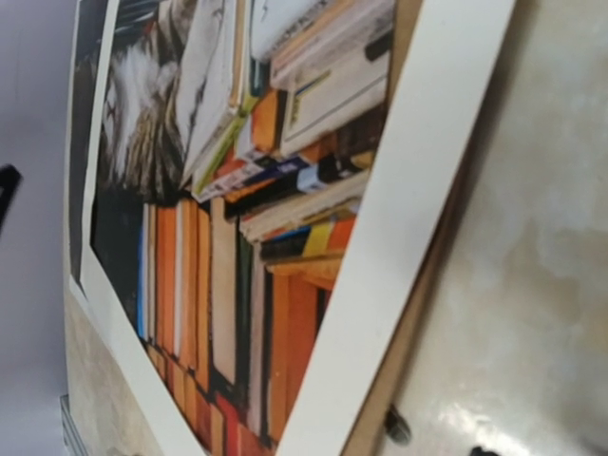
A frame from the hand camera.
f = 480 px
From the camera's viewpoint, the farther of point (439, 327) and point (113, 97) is point (113, 97).
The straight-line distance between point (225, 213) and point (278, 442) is 3.6 inches.
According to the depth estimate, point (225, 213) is 7.6 inches from the camera.
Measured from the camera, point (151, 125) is 9.9 inches away.
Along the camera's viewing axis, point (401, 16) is 4.6 inches out.
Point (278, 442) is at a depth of 6.8 inches.
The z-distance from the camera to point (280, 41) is 6.2 inches.
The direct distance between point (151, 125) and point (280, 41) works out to 4.7 inches.
